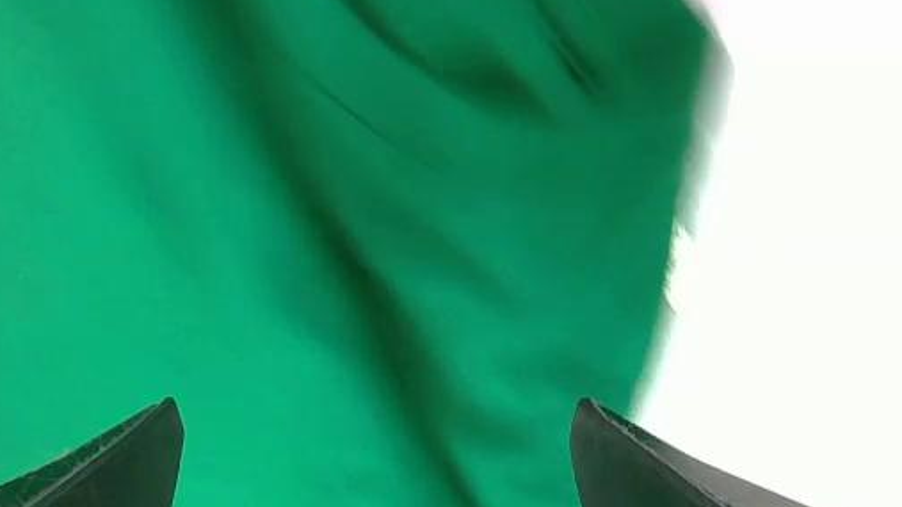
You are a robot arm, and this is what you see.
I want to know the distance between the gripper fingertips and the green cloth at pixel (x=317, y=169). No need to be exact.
6 cm
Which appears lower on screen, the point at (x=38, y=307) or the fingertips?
the fingertips
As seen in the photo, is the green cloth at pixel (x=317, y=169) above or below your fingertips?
above
